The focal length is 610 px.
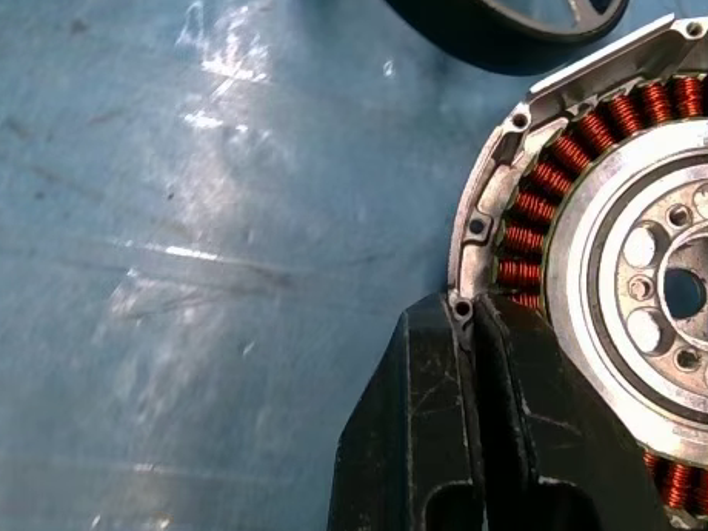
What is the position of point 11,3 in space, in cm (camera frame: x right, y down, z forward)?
(-6.5, -5.0, 11.7)

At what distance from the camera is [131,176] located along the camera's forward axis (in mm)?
114

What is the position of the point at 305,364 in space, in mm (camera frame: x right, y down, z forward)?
(-9, 18, 113)

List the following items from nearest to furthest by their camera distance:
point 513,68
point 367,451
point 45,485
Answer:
point 367,451 < point 45,485 < point 513,68

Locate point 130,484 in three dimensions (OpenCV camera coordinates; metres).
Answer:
(-0.036, 0.036, 0.101)

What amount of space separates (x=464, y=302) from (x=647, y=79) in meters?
0.051

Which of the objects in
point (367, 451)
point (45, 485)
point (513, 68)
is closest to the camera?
point (367, 451)

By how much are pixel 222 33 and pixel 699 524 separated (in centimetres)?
12.6

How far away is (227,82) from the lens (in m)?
0.124

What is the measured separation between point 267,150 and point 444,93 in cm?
4.3

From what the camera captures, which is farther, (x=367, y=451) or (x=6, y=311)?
(x=6, y=311)

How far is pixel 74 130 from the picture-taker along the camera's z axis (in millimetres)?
114

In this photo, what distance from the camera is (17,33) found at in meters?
0.116

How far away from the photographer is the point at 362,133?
0.422ft

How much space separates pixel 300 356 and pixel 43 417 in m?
0.043

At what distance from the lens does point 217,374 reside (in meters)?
0.109

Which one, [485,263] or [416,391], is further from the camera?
[485,263]

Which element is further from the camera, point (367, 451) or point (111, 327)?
point (111, 327)

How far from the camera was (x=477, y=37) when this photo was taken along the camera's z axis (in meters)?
0.114

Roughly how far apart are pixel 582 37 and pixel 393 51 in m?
0.041

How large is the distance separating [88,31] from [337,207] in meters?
0.059

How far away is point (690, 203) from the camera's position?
98 millimetres

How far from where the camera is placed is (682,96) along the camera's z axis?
0.100 m
